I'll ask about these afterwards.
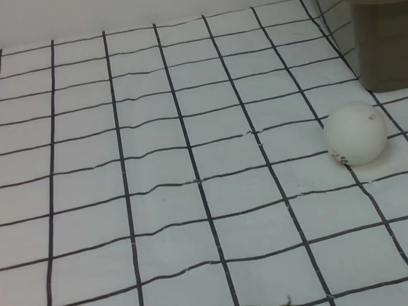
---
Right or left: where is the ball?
right
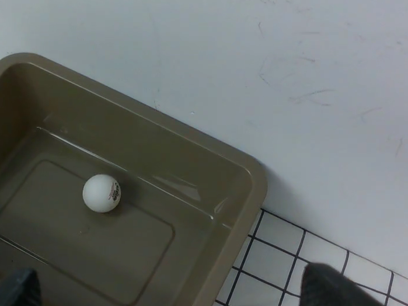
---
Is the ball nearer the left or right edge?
left
